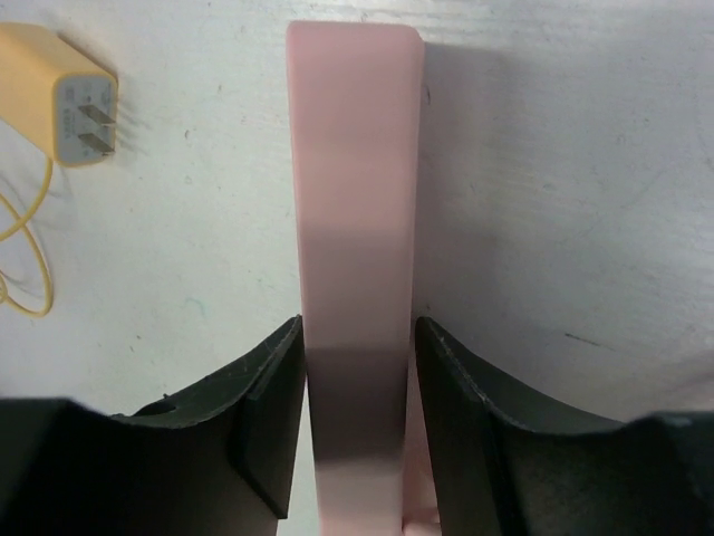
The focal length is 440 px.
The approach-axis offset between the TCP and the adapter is 0.073 meters.
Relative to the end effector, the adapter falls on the left.
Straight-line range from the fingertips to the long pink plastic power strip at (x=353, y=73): 0.084 meters.
